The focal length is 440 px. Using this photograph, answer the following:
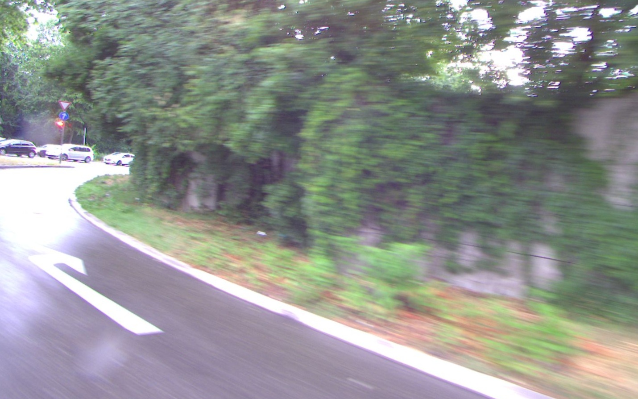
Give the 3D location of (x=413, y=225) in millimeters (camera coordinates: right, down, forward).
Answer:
(1657, 433, 7586)

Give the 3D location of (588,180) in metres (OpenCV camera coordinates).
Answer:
(4.01, -0.27, 6.20)

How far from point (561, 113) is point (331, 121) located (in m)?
3.62

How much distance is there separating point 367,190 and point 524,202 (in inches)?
103

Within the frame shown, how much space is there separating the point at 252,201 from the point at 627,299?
959cm

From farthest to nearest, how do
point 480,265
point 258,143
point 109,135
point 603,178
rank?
point 109,135 → point 258,143 → point 480,265 → point 603,178

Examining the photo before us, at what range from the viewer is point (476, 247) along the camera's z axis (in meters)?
7.54

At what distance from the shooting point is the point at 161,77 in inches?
387

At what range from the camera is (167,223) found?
11.6 meters

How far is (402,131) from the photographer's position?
725 centimetres

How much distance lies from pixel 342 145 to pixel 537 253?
11.9 feet

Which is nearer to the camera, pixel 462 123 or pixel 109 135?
pixel 462 123

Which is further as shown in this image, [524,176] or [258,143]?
[258,143]

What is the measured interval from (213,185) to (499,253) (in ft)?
25.9

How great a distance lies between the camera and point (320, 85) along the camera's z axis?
720 cm

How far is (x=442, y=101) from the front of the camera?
7657 millimetres

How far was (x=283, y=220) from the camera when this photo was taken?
8.72 meters

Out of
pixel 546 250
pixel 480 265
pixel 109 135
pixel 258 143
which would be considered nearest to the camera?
pixel 546 250

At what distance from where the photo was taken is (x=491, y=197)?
7.16 metres

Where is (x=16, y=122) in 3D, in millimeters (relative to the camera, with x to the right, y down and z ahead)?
(-41431, -10219, 64778)

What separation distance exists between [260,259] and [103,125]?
9426 mm

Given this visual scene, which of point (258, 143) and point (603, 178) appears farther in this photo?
point (258, 143)

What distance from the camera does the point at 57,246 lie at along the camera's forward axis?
824 centimetres
